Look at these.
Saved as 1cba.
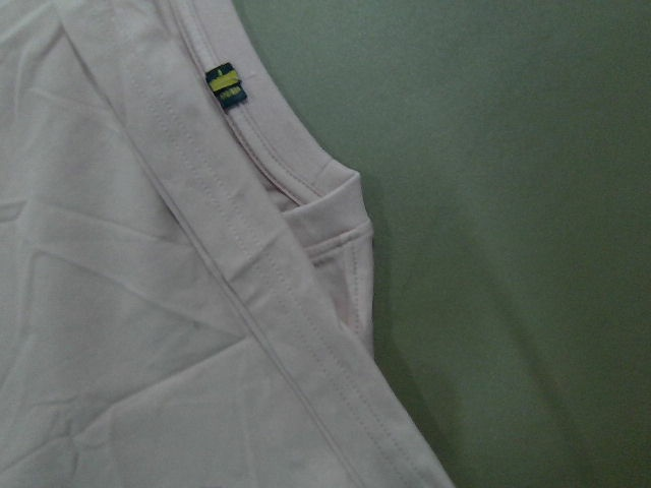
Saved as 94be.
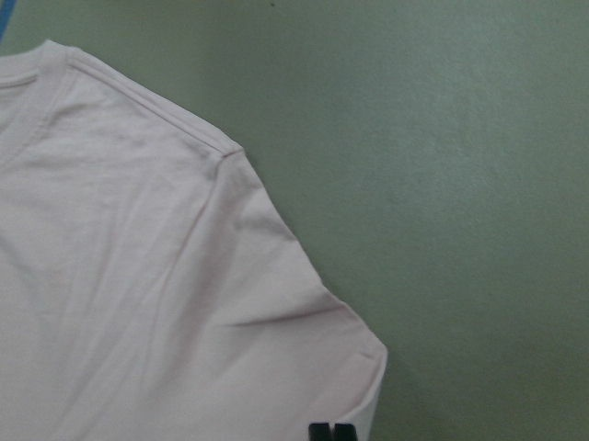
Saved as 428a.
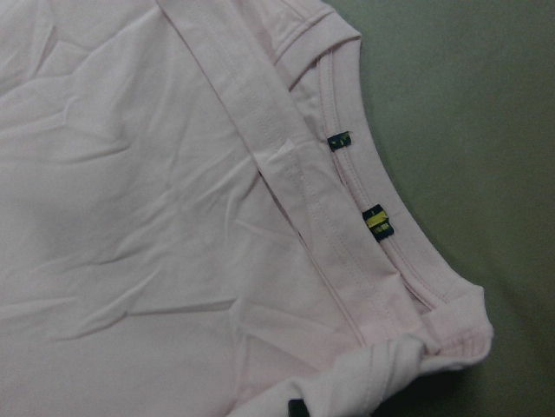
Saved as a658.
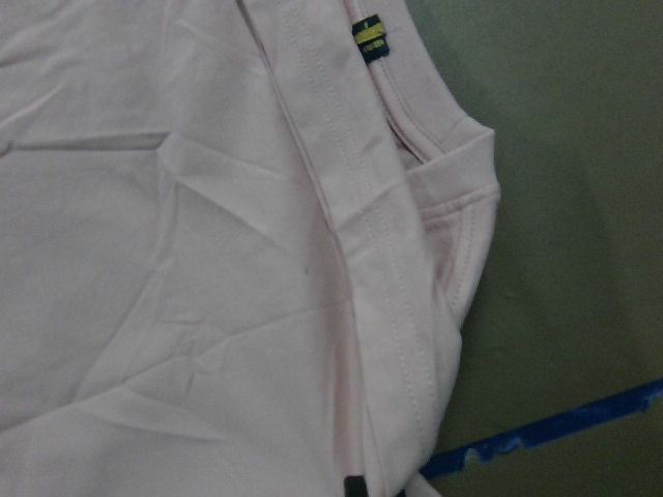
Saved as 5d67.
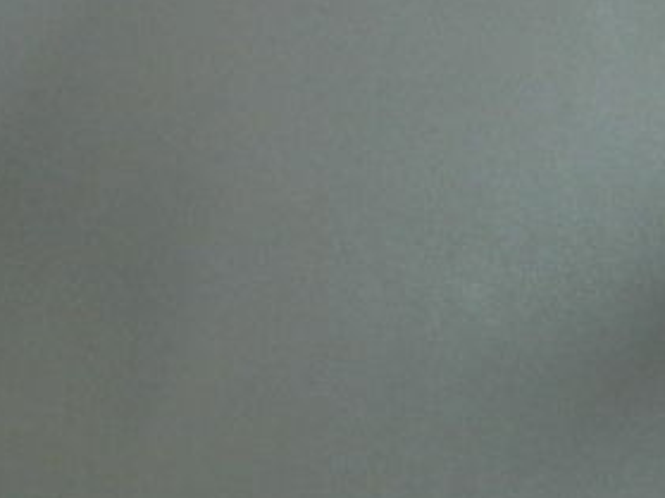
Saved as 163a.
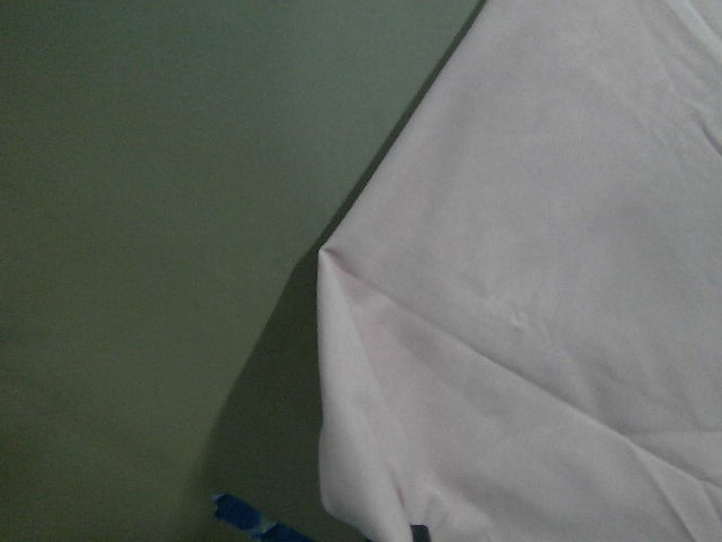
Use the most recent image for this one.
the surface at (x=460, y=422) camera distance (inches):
8.0
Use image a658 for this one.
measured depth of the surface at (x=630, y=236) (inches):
7.7
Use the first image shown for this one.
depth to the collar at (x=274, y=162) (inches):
7.4
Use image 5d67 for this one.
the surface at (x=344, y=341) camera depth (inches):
12.7
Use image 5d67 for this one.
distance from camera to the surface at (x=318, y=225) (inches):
13.1
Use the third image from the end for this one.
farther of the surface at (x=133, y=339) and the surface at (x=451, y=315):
surface at (x=133, y=339)
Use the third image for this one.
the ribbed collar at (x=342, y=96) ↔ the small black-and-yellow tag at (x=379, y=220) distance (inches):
2.9
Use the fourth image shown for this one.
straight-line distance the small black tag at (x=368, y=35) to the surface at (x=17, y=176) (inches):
6.6
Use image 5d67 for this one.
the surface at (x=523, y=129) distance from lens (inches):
14.7
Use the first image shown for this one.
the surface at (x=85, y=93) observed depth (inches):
7.4
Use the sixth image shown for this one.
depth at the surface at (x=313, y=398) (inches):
8.1
